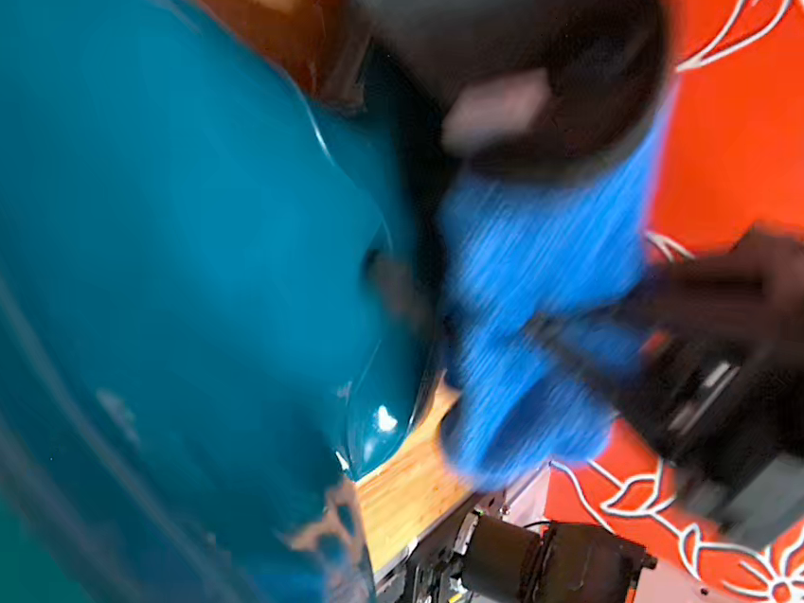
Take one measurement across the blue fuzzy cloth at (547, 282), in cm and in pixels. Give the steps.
True span ≈ 6.2 cm
Opposite edges: (448, 267), (623, 295)
Span in the image = √((623 - 448)² + (295 - 267)²) = 177 px
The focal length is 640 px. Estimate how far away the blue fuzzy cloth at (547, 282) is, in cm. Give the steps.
Depth = focal length · true span / span in the image = 640 · 6.2 / 177 = 22.4 cm
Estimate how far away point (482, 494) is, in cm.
58.3
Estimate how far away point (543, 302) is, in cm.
22.0
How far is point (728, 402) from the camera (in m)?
0.216
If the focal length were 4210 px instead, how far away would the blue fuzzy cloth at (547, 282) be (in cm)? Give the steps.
Depth = focal length · true span / span in the image = 4210 · 6.2 / 177 = 147.5 cm
